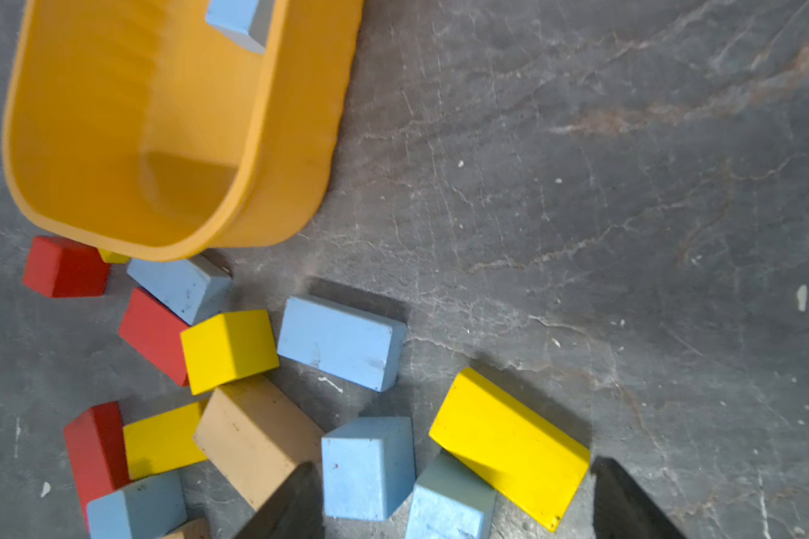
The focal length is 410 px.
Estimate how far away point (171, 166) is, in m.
0.253
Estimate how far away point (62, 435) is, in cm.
27.1
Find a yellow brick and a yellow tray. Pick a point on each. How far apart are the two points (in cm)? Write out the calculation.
Yellow brick: at (507, 446), depth ≈ 16.6 cm
Yellow tray: at (295, 103), depth ≈ 17.2 cm
Difference across the image ≈ 15.8 cm
Depth difference = 17.2 − 16.6 = 0.6 cm
Distance = √(difference across the image² + depth difference²) = √(15.8² + 0.6²) = 15.8 cm
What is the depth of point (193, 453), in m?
0.217
